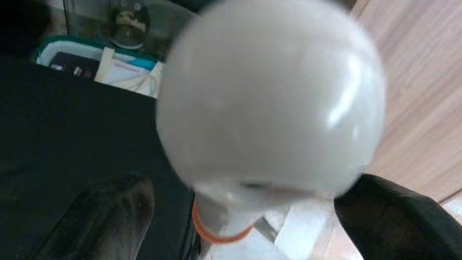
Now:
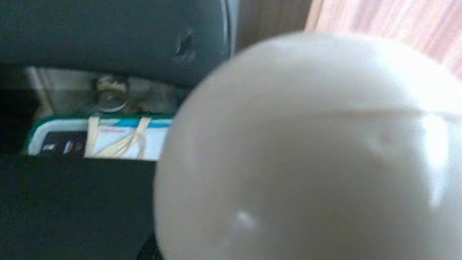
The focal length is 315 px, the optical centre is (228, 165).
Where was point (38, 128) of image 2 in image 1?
[48, 44]
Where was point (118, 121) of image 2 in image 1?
[133, 59]
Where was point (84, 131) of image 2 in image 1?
[96, 61]
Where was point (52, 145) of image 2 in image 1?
[60, 67]
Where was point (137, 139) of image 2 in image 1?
[149, 81]
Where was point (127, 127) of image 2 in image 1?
[141, 67]
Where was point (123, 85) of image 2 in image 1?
[143, 25]
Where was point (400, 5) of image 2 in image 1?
[455, 2]
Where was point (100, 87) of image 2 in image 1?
[119, 21]
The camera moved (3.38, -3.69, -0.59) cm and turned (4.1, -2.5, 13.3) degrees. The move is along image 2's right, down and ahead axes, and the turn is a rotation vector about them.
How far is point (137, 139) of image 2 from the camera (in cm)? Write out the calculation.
Match in image 1: (149, 81)
Lens distortion: small
Corrected for the turn = (149, 81) rotated by (-4.1, 2.5, -13.3) degrees = (150, 124)
Disparity in y = 124 − 139 = -15 px
Pixels from centre = 124 − 165 = -41 px
Depth = (focal length × move down − pixels from centre × move ahead) / disparity = (315 × (-3.69) − (-41) × (-0.59)) / (-15) = (-1162.35 − 24.19) / (-15) = -1186.54 / (-15) = 79.1 cm
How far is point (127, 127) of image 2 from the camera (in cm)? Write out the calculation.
Match in image 1: (141, 67)
Lens distortion: small
Corrected for the turn = (141, 67) rotated by (-4.1, 2.5, -13.3) degrees = (140, 112)
Disparity in y = 112 − 127 = -15 px
Pixels from centre = 112 − 165 = -53 px
Depth = (focal length × move down − pixels from centre × move ahead) / disparity = (315 × (-3.69) − (-53) × (-0.59)) / (-15) = (-1162.35 − 31.27) / (-15) = -1193.62 / (-15) = 79.6 cm
